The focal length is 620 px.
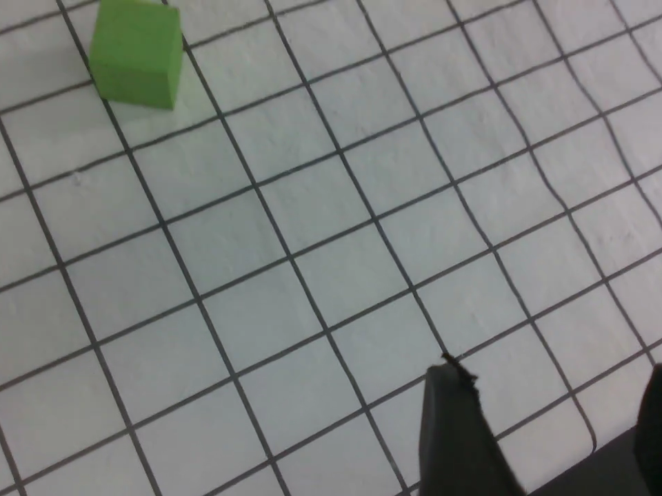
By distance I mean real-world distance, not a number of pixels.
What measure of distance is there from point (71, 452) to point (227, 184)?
5.54 inches

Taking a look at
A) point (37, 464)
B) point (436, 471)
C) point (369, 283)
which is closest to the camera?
point (436, 471)

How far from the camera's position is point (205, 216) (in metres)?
0.303

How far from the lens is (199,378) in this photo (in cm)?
28.1

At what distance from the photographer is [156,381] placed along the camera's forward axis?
277mm

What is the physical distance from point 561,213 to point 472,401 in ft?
0.876

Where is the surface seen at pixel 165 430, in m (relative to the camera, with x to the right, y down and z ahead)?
(-0.072, 0.080, 0.271)

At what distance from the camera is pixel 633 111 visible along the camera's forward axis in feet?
1.220

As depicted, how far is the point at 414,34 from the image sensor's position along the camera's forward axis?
0.356 meters

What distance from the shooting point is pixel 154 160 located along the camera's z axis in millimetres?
305

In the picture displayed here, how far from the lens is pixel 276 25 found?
338 millimetres

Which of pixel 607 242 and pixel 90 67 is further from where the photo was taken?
pixel 607 242

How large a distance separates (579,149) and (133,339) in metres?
0.261

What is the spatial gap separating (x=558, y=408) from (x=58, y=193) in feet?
0.862

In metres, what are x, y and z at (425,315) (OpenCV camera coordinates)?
(0.047, 0.033, 0.310)

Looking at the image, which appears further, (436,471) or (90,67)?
(90,67)

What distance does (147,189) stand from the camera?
30.2 centimetres

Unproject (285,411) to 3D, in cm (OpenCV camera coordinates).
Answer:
(-2.1, 7.5, 28.4)

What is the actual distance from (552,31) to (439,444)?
34.7cm

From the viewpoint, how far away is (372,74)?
1.128ft

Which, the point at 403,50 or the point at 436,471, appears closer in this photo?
the point at 436,471

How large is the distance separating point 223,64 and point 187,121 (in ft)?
0.124

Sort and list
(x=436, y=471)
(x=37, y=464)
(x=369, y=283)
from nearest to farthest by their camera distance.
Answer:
(x=436, y=471), (x=37, y=464), (x=369, y=283)
